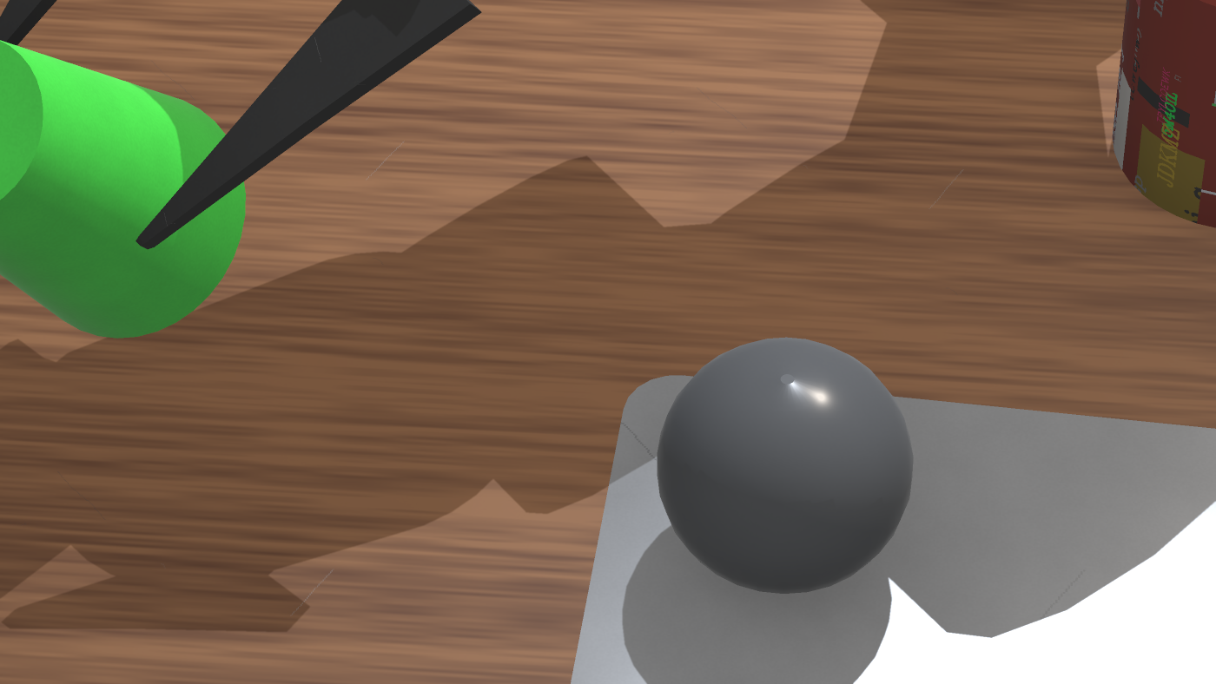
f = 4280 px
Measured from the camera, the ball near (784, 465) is 1.08m away.
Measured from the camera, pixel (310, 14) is 1.28m away.
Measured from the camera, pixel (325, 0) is 1.29m away.
